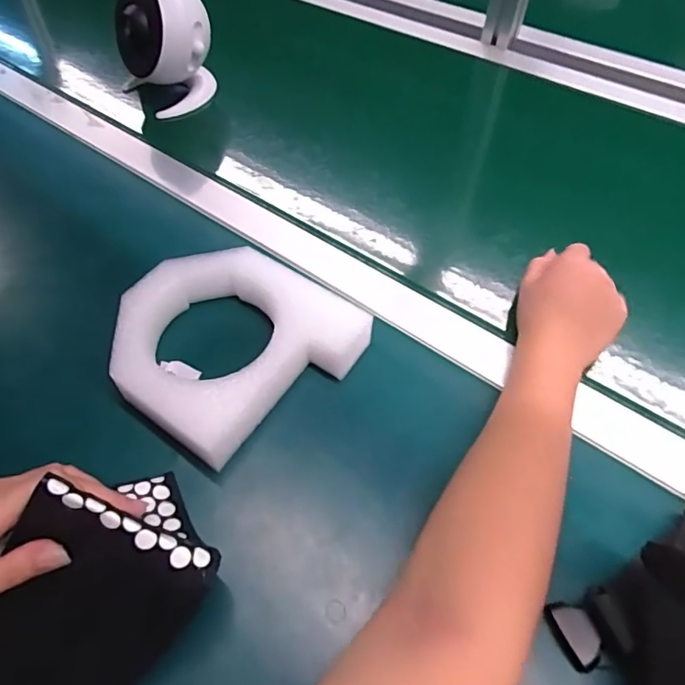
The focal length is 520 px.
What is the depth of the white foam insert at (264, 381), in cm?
40.0
